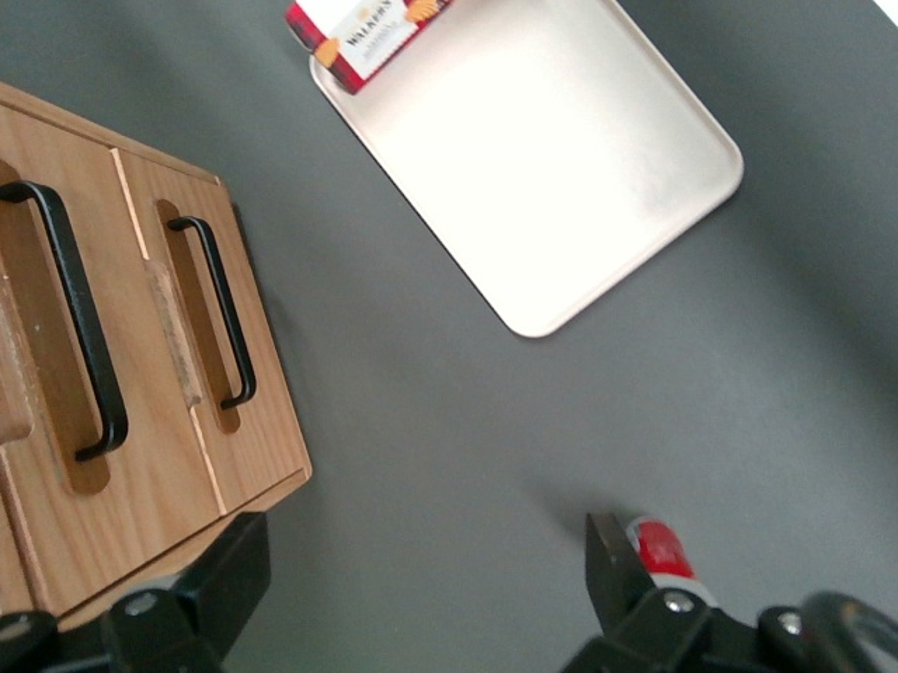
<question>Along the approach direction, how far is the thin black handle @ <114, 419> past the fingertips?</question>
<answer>15.4 centimetres</answer>
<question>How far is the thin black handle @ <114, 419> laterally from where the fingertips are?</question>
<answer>Left by 18.9 centimetres</answer>
